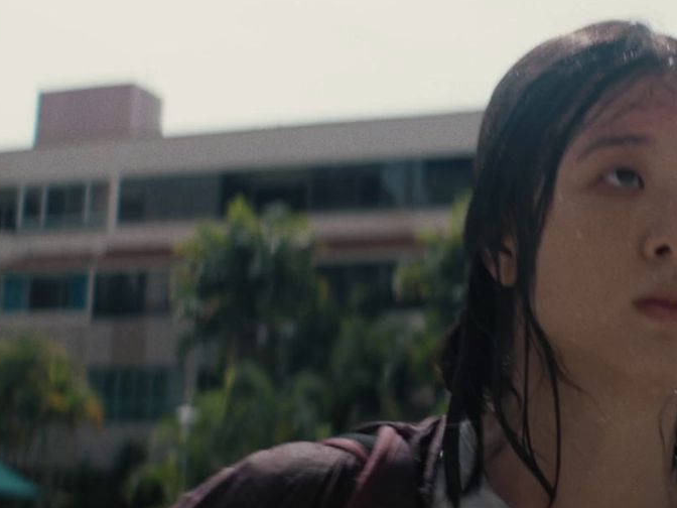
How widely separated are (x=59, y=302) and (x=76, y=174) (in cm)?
329

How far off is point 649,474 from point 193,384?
36380 millimetres

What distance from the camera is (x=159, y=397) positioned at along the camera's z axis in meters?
38.5

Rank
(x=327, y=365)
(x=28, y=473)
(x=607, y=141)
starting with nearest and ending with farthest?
1. (x=607, y=141)
2. (x=327, y=365)
3. (x=28, y=473)

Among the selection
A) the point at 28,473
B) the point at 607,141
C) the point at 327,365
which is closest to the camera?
the point at 607,141

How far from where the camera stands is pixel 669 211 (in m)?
1.68

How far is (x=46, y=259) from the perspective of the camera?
4066cm

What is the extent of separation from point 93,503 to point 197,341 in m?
6.38

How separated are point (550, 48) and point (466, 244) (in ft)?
0.84

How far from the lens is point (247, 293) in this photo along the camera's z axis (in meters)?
31.0

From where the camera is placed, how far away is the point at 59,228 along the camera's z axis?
40.6 m

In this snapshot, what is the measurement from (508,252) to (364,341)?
27302mm

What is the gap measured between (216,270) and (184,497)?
2961 cm

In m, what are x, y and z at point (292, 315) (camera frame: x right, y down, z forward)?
(-0.90, 1.23, 31.12)

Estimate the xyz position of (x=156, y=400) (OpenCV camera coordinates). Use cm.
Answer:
(-439, 356, 3856)

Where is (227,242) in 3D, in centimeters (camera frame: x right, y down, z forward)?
(-218, -23, 3108)

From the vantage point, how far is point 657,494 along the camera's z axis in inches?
71.3

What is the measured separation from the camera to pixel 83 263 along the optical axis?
40.1 m

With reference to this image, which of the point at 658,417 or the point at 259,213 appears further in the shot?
the point at 259,213

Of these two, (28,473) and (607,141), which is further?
(28,473)

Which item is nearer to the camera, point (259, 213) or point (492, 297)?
point (492, 297)

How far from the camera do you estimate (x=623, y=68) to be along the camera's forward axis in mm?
1752

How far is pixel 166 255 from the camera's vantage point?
3868 cm
